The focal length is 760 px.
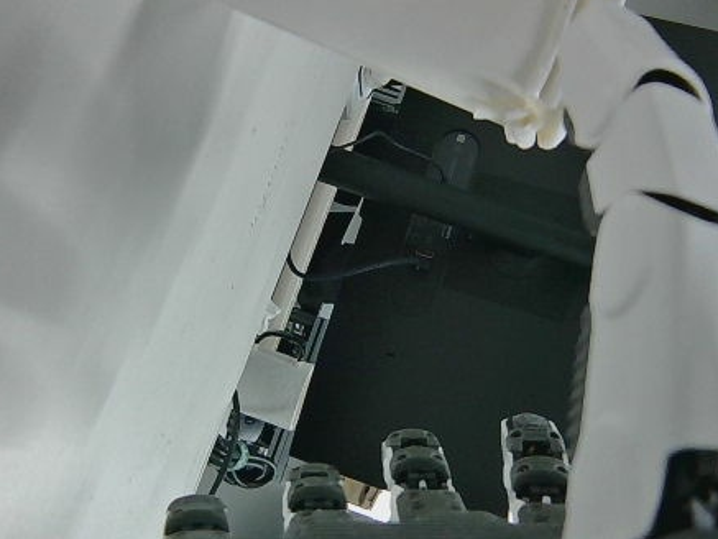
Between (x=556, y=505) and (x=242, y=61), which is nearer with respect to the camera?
(x=556, y=505)

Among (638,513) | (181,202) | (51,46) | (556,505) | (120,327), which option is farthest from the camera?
(181,202)

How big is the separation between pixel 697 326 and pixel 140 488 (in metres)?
0.32

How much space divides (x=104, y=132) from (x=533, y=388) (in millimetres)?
584

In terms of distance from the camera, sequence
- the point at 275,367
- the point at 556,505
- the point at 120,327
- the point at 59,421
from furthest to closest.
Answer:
the point at 275,367, the point at 120,327, the point at 59,421, the point at 556,505

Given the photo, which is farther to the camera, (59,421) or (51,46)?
(59,421)

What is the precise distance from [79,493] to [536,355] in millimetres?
523

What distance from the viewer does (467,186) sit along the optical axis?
29.92 inches

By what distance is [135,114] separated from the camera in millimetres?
222

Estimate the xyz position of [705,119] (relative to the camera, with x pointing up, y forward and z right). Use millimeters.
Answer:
(20, 102, 46)

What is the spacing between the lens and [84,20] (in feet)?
0.59

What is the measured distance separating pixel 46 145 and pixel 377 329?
591 millimetres

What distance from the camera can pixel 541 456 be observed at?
0.21m

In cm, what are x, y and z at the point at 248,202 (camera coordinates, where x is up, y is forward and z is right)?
(3.3, 38.2, -5.5)

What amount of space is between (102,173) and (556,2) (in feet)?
0.43

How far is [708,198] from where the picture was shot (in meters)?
0.09

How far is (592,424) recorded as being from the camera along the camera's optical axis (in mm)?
88

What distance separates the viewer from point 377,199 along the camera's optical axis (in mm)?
682

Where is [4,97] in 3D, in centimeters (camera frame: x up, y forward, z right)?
(3.5, 15.8, -7.3)

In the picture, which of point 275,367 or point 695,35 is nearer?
point 695,35

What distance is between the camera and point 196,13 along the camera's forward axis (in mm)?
242

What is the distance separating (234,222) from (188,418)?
111 millimetres

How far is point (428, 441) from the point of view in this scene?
21.3 cm
